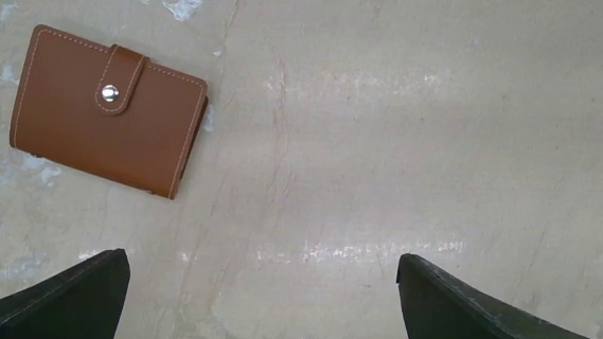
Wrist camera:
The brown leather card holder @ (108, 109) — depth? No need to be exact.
About 0.27 meters from the camera.
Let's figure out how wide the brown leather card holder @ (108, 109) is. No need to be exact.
Roughly 0.11 meters.
